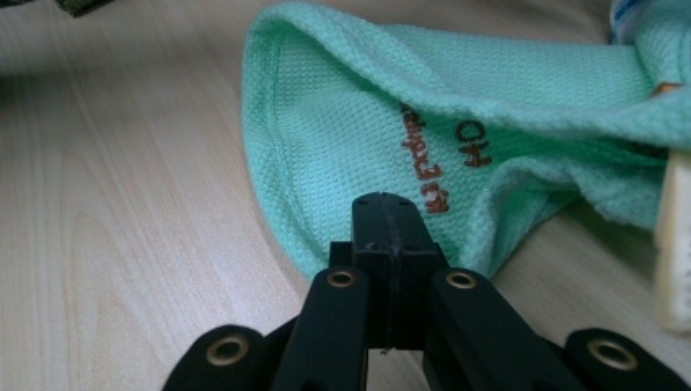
Give me the difference in range between the green cloth at pixel (367, 105) and point (369, 206), the first being farther. Reply in plain English.
Something like 0.9 inches.

What's the camera depth reading for point (473, 184)? Reply in plain English.
It's roughly 3.8 inches from the lens.

Point (473, 184) to the green cloth at pixel (367, 105), how far? Reply in plain English.
I get 1.7 inches.

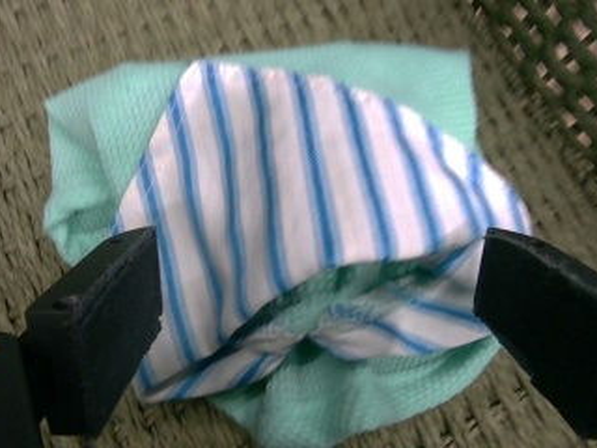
Give me the difference in range between the green cloth at pixel (84, 159) and the striped cloth at pixel (308, 196), the first being farther. Reply in plain English.
Something like 0.9 inches.

What's the camera depth reading for point (215, 219)? Reply in plain English.
It's roughly 4.5 inches from the lens.

Point (138, 260) to the striped cloth at pixel (308, 196), how far? Reply in plain English.
I get 2.1 inches.

